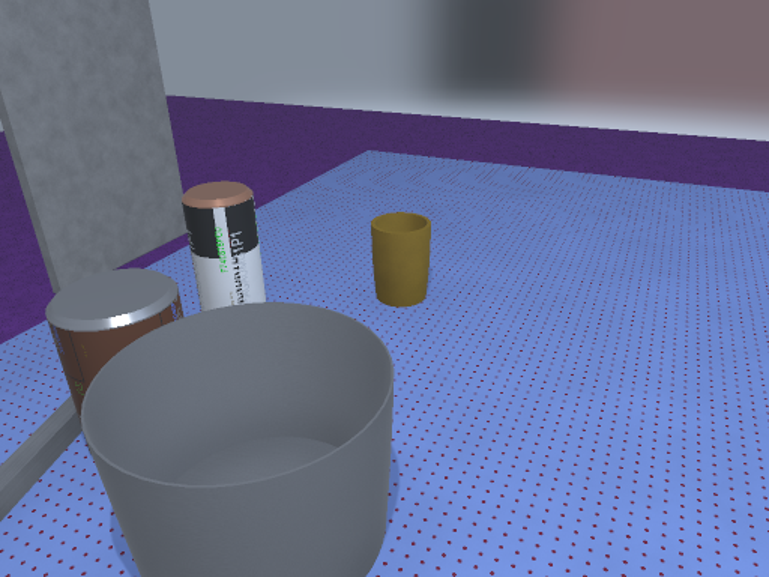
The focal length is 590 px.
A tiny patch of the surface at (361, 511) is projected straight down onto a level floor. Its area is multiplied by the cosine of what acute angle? 87 deg.
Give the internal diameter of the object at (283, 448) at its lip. 5.7 inches.
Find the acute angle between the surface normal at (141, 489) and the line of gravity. 89 deg.
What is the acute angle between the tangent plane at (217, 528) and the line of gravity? 2 deg.
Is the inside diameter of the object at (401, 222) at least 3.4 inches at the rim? No.
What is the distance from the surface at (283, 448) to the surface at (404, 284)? 8.2 inches.
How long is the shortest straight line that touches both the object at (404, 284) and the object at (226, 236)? 4.2 inches.
